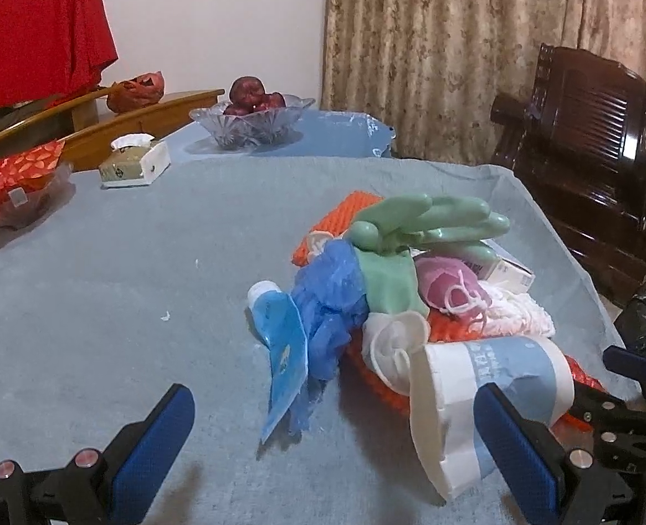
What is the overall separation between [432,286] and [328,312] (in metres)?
0.068

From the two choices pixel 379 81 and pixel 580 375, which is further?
pixel 379 81

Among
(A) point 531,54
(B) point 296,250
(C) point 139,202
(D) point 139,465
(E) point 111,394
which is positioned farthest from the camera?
(A) point 531,54

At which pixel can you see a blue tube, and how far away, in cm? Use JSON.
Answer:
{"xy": [277, 336], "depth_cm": 21.2}

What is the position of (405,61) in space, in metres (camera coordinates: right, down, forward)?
(0.536, -1.363, 1.965)

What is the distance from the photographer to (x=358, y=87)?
7.458 feet

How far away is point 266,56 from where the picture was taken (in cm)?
192.2

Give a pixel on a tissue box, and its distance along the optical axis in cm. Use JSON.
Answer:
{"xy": [136, 161], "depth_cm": 50.8}

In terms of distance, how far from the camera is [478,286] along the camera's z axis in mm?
211

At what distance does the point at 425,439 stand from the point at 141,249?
1.145 feet

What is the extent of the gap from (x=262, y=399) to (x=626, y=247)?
4.553 ft

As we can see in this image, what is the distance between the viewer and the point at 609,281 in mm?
987

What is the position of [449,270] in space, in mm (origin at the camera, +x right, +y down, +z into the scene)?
(79, 4, 204)

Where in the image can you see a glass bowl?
(250,122)

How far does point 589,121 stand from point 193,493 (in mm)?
2010

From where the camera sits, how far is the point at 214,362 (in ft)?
0.732

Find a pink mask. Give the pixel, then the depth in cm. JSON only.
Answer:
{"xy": [449, 283], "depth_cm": 20.0}

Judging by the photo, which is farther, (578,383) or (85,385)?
(85,385)

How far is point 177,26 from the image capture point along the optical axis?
1357mm

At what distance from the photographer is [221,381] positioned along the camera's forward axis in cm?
20.9

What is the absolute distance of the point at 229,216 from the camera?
0.407 metres

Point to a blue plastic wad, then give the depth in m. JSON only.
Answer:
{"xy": [327, 302], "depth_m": 0.184}
